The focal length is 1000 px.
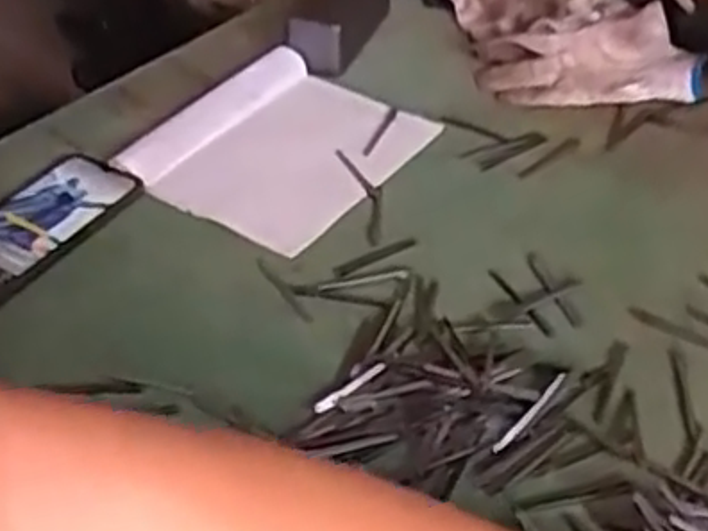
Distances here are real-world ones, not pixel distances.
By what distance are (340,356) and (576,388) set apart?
0.453 feet

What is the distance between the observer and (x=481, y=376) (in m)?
0.589

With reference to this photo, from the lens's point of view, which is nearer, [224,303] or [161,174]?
[224,303]

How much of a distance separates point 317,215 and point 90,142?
0.750ft

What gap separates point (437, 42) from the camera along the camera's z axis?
0.920 m

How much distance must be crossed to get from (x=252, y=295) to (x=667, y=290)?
0.265 metres

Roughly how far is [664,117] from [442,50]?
203mm

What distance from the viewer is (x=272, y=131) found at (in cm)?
78.7

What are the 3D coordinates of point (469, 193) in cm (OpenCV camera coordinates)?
(8.2, -5.1, 73.8)

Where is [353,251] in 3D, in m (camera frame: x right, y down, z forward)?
(-0.001, -0.010, 0.694)

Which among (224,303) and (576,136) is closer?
(224,303)

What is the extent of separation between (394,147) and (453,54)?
162mm

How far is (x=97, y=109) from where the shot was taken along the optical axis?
2.730 ft

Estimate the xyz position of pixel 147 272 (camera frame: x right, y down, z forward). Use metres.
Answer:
(-0.142, 0.005, 0.683)

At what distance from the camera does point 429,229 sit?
70.3 cm

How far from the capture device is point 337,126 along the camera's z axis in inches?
31.61

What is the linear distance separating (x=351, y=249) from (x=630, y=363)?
0.648ft

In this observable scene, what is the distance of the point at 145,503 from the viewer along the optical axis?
0.778 feet

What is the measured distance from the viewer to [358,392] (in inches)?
22.95

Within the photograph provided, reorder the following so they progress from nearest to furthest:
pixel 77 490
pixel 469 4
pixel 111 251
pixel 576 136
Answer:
pixel 77 490 < pixel 111 251 < pixel 576 136 < pixel 469 4

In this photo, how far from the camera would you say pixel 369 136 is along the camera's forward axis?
2.621 feet

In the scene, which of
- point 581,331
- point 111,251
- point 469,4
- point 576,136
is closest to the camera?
point 581,331
